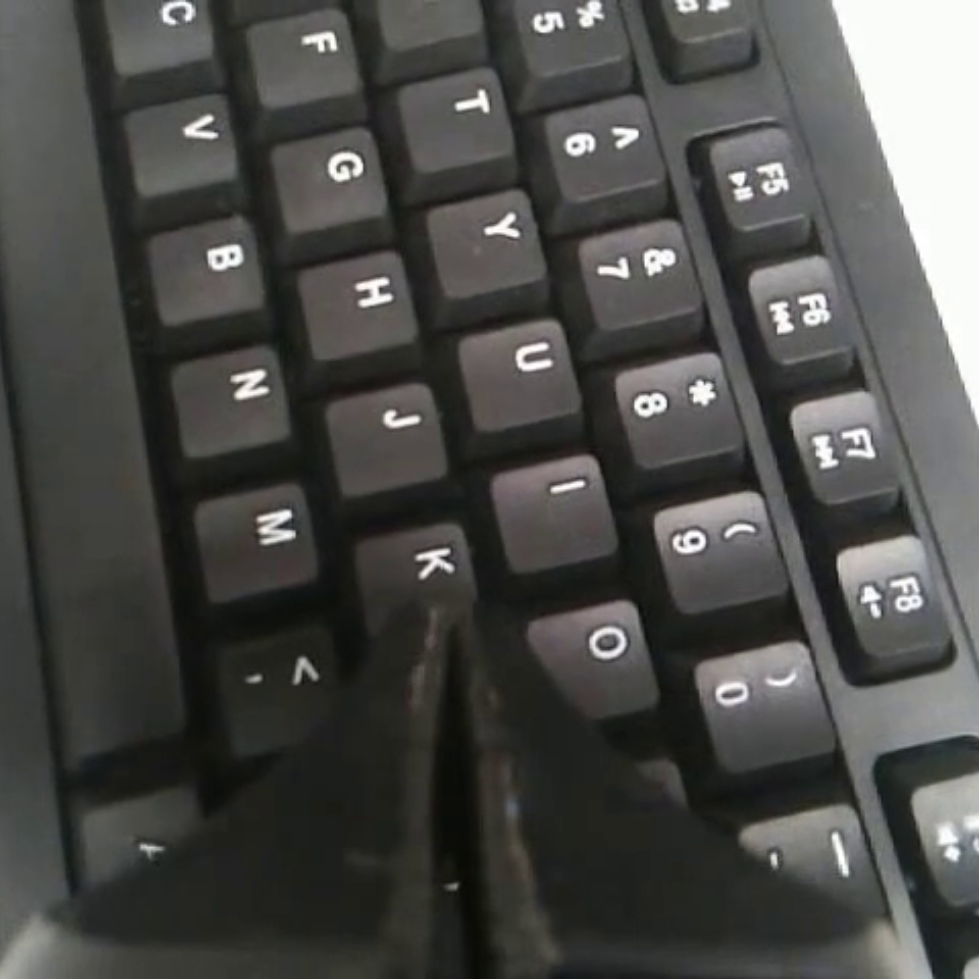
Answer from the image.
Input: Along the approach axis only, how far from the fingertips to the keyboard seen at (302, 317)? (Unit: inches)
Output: 1.4 in
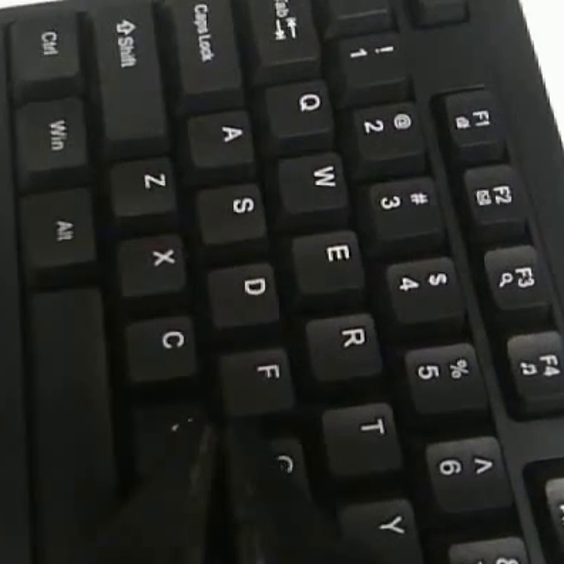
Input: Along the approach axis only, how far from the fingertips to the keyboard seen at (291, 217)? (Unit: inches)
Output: 2.1 in
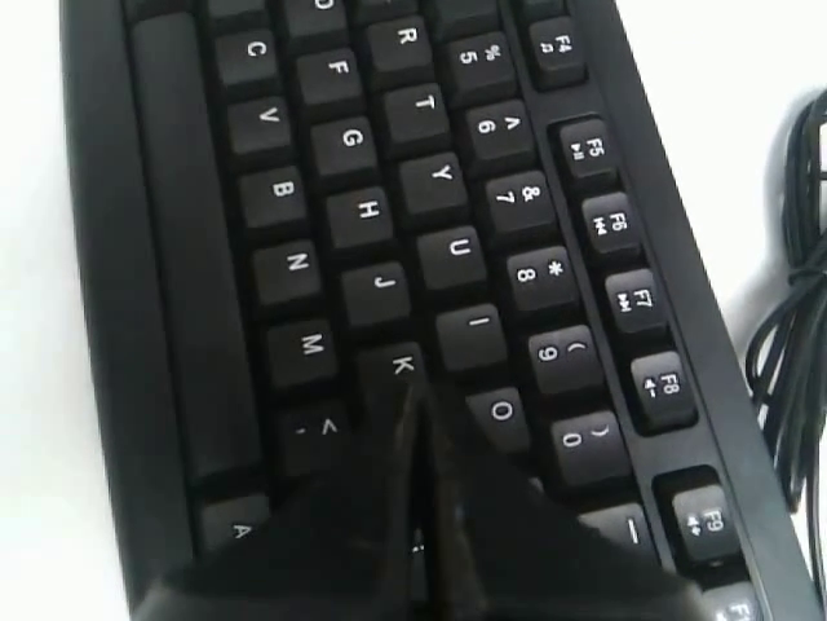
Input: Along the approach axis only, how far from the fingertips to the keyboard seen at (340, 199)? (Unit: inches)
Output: 2.0 in
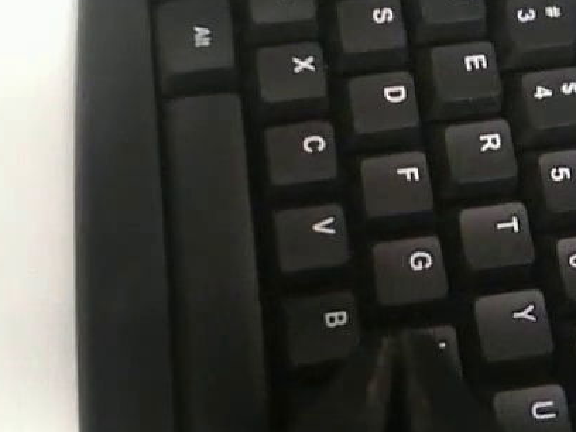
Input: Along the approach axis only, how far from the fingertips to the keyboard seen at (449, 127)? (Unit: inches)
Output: 1.9 in
